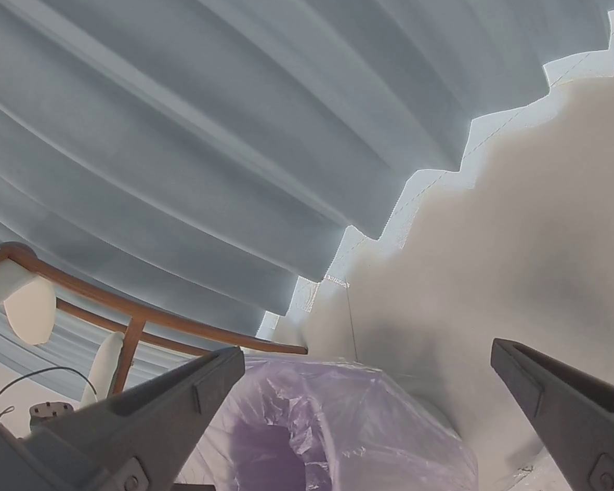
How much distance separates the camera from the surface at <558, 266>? 256 millimeters
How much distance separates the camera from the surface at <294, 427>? 195 millimeters
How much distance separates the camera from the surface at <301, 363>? 230 millimeters
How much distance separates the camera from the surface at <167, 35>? 317 millimeters
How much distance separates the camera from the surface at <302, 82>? 414 millimeters
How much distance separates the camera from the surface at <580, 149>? 249 millimeters
